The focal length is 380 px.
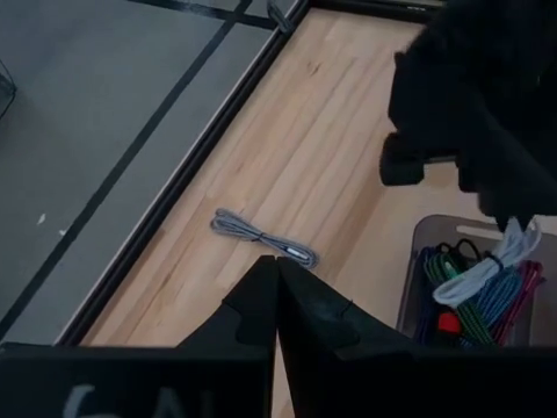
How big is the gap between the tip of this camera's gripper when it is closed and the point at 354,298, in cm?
37.8

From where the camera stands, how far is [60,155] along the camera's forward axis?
1.92 meters

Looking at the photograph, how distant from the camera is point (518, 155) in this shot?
0.705ft

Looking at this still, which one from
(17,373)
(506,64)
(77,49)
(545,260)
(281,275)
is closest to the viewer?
(17,373)

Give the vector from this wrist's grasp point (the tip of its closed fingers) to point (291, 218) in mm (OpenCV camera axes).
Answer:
(17, -6, 420)

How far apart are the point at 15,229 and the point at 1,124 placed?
0.82m

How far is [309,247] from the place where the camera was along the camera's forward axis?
0.50 m

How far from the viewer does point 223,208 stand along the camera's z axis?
0.56 meters

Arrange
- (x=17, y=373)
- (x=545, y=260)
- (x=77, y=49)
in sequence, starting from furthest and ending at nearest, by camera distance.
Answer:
(x=77, y=49) > (x=545, y=260) > (x=17, y=373)

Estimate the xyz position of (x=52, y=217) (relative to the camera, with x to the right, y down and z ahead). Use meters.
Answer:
(-1.112, 0.043, 1.754)

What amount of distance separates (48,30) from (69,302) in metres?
2.00

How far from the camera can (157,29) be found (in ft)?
7.11

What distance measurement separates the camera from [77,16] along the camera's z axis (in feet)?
7.98

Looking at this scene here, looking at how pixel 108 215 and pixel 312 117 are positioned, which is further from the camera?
pixel 108 215

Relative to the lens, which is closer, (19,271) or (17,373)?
(17,373)

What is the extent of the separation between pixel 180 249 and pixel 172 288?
0.06m

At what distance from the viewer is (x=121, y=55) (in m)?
2.15

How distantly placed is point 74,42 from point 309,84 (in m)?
2.35

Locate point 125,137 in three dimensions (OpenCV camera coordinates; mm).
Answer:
(-779, -364, 1856)

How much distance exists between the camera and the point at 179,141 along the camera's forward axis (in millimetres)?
1754

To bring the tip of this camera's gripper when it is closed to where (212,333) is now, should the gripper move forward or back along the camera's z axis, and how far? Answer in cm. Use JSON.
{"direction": "back", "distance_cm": 4.8}

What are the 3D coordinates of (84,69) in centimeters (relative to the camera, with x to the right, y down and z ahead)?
(-118.0, -84.9, 218.0)

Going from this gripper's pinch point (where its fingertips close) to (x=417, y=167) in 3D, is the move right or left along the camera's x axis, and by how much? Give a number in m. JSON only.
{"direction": "right", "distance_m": 0.102}

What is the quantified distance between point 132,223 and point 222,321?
5.510 ft

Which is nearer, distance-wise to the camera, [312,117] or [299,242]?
[299,242]

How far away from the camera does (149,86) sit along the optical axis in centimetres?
197.4

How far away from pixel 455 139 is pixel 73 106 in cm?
232.5
